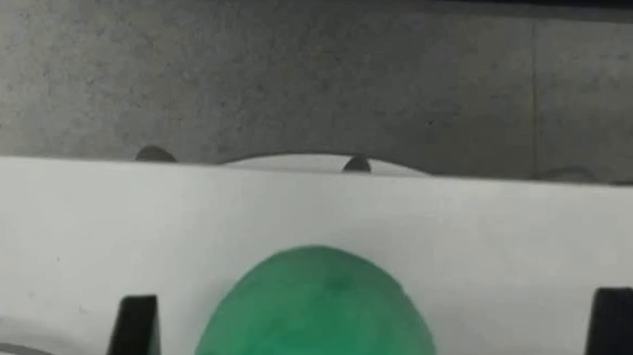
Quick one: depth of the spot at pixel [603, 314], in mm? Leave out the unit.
162
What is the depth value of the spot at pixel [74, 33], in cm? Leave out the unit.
71.9
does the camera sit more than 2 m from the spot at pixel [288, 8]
no
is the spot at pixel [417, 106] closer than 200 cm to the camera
yes
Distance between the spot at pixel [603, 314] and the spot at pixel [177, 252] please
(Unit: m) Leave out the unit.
0.132
